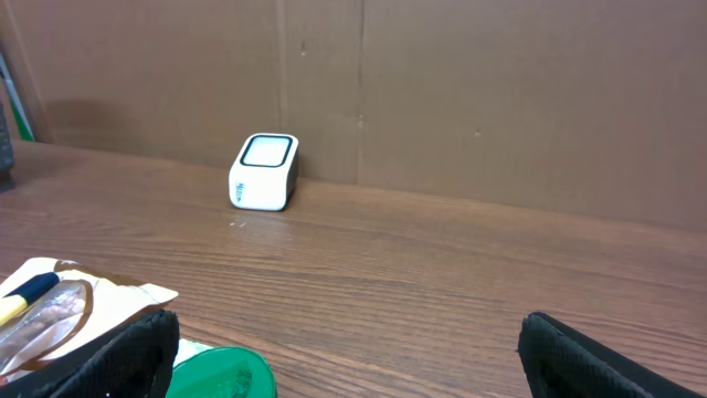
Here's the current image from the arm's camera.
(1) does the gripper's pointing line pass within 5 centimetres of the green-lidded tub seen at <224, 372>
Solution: No.
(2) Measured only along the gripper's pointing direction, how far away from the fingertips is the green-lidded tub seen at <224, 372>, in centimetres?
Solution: About 7 centimetres.
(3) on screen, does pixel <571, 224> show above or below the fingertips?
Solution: Above.
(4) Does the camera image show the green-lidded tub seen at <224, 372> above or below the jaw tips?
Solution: Below.
